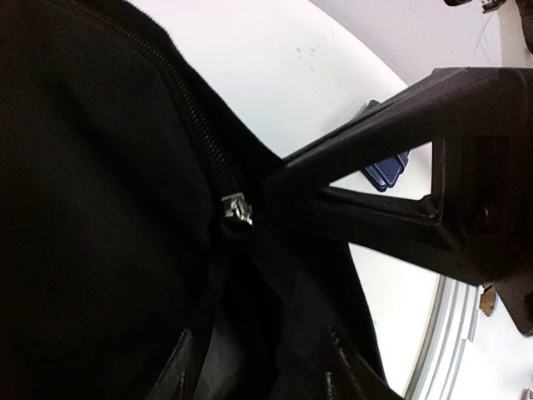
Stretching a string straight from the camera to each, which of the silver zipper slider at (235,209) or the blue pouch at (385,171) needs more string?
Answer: The blue pouch.
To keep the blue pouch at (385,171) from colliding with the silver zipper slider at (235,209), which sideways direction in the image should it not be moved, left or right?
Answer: Left.
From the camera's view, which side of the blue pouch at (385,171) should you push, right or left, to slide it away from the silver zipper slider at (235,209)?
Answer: Left.
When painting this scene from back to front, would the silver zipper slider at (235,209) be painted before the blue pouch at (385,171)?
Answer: No.
